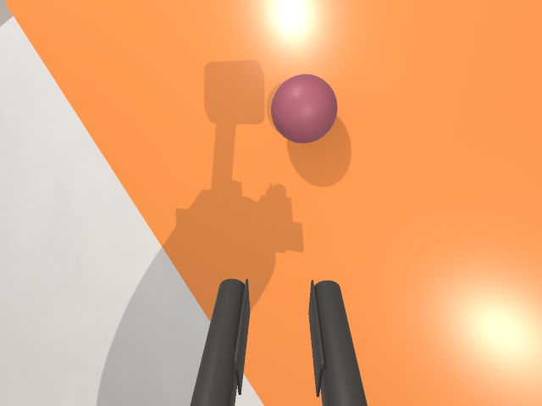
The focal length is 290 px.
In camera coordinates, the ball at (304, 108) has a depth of 167 millimetres.
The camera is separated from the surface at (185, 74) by 241 millimetres.
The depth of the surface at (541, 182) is 167 millimetres.
